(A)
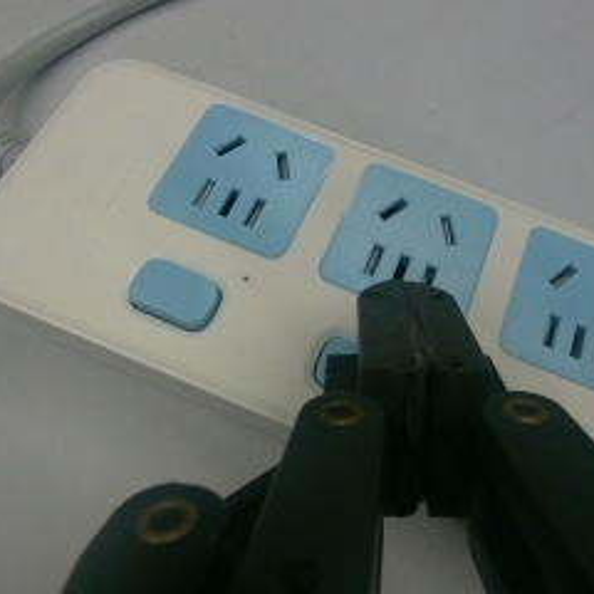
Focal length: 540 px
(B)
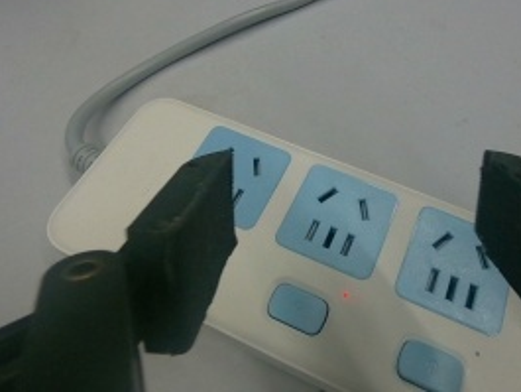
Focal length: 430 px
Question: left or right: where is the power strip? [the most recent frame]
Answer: Right.

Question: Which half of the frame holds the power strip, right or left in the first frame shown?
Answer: Left.

